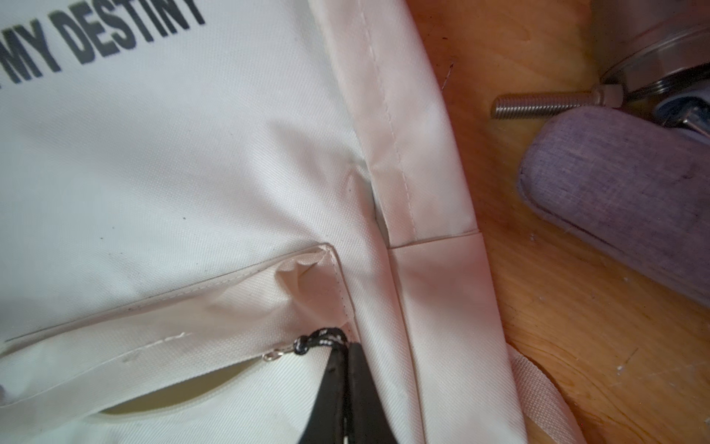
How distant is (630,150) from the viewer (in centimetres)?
12.9

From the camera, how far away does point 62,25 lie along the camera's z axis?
0.116 m

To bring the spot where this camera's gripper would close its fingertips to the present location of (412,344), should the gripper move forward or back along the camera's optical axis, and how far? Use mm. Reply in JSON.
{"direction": "forward", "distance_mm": 43}

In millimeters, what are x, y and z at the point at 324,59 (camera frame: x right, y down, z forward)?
(-10, -67, 114)

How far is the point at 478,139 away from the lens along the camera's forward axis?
0.174 m

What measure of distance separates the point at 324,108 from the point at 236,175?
0.170 ft

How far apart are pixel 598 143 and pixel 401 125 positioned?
108 mm

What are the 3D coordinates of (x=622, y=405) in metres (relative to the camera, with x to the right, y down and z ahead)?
(0.170, 0.111, 0.154)

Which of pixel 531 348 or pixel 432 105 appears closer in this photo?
pixel 432 105

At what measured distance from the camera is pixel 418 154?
0.415 feet

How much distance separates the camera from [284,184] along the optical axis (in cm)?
11.8

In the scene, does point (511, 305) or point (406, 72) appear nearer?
point (406, 72)

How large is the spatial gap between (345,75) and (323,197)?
53mm

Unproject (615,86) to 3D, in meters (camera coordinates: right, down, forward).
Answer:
(0.156, -0.069, 0.144)

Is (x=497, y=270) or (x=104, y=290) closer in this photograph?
(x=104, y=290)

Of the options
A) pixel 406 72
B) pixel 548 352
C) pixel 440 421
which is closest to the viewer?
pixel 406 72

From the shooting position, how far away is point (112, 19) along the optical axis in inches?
4.59

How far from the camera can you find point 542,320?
162mm

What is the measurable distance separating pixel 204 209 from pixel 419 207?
10.8 centimetres

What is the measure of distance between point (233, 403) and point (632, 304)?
0.239m

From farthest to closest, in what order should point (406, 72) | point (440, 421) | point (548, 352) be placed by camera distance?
point (548, 352), point (440, 421), point (406, 72)

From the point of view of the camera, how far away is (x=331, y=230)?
123 mm

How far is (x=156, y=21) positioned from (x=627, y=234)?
0.257 meters

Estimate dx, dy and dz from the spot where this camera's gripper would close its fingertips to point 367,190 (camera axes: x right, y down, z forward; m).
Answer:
(0.011, -0.062, 0.032)

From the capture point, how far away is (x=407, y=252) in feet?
0.441

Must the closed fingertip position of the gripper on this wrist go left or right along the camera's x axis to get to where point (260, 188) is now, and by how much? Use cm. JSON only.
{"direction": "left", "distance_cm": 4.0}

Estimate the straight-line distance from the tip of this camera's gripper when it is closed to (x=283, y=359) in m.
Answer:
0.042
